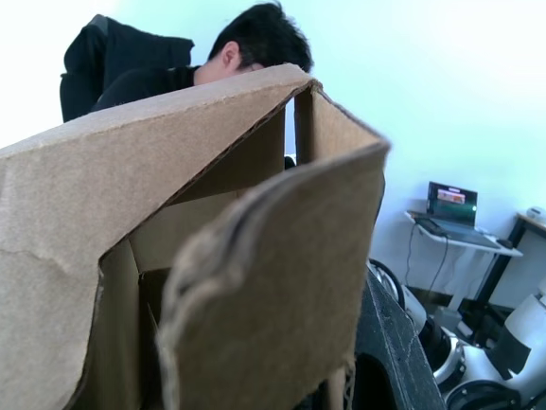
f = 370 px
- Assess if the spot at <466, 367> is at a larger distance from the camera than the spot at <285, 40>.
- Nope.
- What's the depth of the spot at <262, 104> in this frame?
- 66 mm.
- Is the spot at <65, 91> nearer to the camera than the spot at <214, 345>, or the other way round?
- The spot at <214, 345>.
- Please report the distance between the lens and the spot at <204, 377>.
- 70 mm.
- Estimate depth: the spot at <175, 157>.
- 62 mm.
